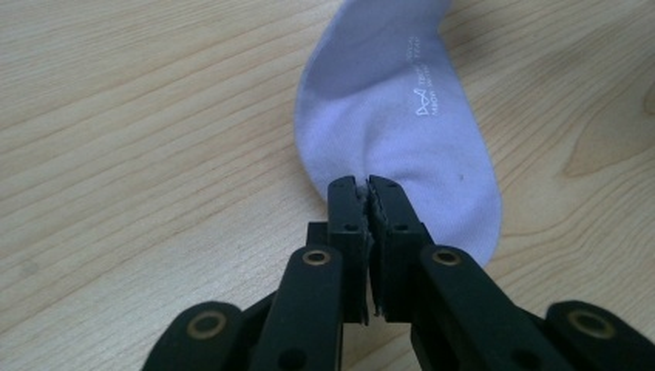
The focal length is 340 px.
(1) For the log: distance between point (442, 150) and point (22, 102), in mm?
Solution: 167 mm
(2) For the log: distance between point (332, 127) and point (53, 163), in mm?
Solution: 107 mm
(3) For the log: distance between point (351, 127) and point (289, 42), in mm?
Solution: 67 mm
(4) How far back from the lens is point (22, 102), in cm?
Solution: 13.6 cm
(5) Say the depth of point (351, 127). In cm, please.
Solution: 11.6 cm
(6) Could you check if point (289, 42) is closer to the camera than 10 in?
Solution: Yep
